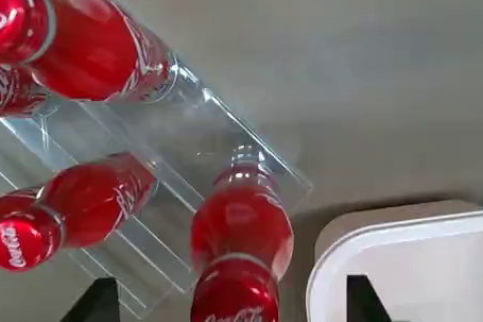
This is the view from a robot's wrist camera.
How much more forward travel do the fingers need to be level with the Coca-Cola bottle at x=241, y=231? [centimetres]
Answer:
1.7 cm
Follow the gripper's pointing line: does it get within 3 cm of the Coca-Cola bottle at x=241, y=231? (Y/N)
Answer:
Y
